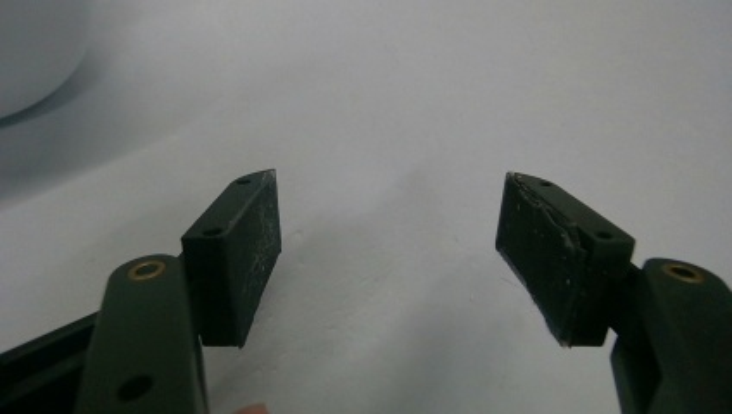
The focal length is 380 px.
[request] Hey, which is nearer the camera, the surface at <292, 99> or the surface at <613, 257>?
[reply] The surface at <613, 257>.
